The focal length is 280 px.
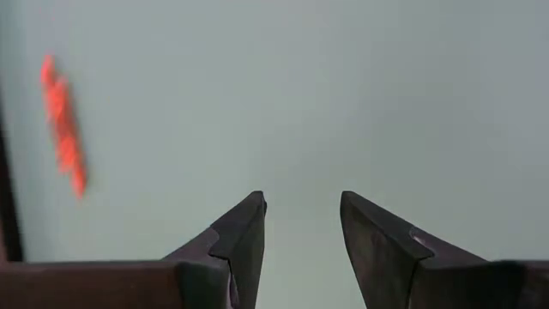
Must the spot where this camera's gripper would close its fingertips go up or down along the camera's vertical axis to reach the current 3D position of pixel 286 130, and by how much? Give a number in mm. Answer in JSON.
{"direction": "up", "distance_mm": 37}

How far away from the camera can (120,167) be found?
8.09 inches

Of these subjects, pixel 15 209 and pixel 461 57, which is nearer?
pixel 461 57

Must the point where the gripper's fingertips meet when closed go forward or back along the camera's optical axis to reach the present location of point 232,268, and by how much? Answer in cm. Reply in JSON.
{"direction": "back", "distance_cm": 4.9}

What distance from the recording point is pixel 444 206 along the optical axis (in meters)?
0.17

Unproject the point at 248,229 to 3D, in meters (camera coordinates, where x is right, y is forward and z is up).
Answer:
(-0.008, 0.075, -0.019)

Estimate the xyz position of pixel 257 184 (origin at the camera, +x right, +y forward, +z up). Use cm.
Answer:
(-1.3, 18.8, -1.8)

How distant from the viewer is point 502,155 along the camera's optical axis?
162 mm

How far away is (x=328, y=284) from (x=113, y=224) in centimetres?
16.2

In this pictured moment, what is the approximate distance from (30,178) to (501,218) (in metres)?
0.34

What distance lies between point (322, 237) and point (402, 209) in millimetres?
53

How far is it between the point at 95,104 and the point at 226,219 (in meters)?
0.19

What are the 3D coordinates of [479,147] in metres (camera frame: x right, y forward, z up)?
(0.121, 0.164, 0.006)

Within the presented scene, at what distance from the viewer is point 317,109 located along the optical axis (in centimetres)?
18.0

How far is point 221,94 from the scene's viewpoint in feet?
0.63

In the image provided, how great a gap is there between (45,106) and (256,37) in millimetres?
176

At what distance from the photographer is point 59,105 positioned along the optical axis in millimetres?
212

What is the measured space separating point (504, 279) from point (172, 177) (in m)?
0.19

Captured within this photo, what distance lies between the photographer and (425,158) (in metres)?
0.17

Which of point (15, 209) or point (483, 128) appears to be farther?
point (15, 209)

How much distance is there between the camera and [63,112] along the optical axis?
21.2cm

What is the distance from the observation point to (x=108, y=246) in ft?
0.68

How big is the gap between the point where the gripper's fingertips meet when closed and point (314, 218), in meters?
0.08

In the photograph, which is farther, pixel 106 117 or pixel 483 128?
pixel 106 117

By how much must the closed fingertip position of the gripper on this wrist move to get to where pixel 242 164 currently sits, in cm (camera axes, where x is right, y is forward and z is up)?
(-3.4, 8.0, 1.5)
